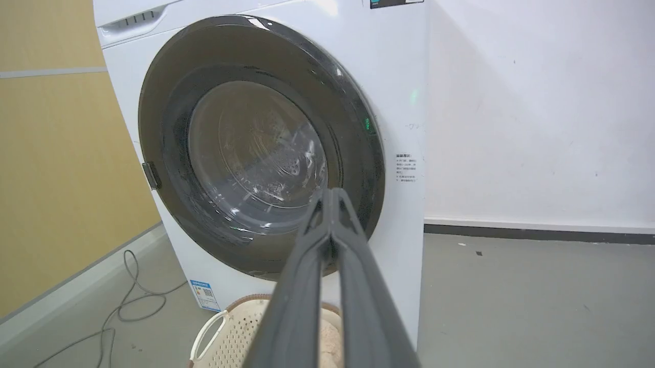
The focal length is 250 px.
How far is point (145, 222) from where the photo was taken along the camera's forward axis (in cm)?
113.8

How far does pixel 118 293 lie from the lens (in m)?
0.895

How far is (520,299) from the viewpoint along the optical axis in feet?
2.247

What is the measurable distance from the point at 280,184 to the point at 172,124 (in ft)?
0.792

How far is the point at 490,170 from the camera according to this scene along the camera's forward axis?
2.767ft

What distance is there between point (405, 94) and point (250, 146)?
0.320m

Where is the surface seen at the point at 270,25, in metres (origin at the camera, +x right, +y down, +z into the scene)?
(-0.077, -0.214, 0.336)

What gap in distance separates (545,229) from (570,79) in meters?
0.498

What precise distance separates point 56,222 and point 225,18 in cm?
101.0

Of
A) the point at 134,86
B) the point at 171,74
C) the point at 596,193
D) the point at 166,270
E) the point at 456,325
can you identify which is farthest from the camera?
the point at 166,270

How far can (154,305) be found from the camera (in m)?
0.822

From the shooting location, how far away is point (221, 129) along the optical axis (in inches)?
20.05

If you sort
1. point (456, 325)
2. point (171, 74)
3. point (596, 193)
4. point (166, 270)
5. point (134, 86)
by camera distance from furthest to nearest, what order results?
point (166, 270), point (596, 193), point (456, 325), point (134, 86), point (171, 74)

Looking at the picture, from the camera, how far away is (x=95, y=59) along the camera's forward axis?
911 mm

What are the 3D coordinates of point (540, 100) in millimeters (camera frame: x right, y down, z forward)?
(645, -248, 733)

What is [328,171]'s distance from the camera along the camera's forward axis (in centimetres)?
42.2

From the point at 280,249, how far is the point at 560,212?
954 mm

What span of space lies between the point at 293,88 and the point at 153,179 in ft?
1.226

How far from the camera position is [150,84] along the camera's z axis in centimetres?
43.5

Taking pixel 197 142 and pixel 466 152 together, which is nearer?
pixel 197 142

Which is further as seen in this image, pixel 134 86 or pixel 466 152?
pixel 466 152

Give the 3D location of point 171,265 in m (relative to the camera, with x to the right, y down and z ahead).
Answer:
(-0.640, 0.342, 1.018)

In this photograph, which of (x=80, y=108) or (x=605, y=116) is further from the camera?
(x=80, y=108)
